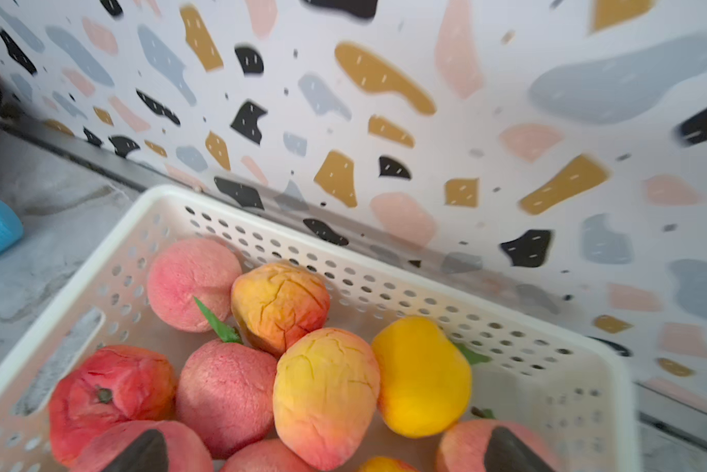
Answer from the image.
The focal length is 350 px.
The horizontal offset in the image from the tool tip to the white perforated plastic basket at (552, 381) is 15.7cm right.
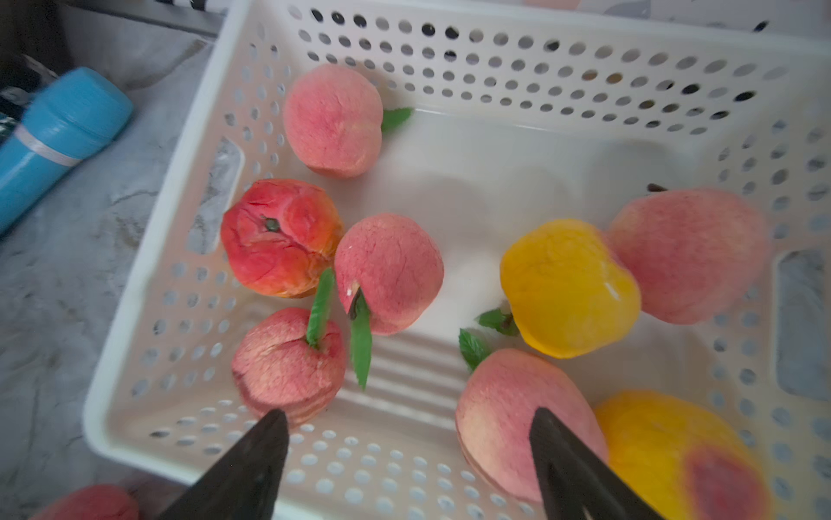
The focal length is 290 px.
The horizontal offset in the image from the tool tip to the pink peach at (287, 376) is 6.7cm left.
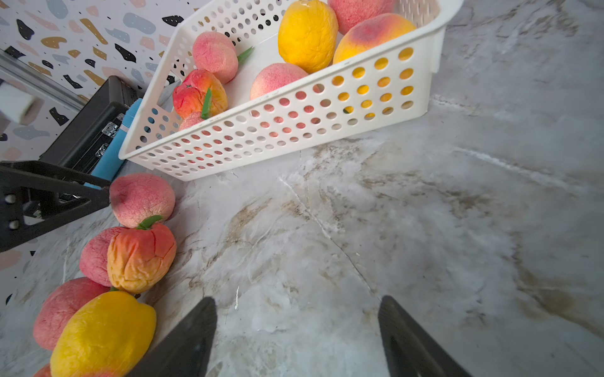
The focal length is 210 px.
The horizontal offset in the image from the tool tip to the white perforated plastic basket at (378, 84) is 5.7cm right.
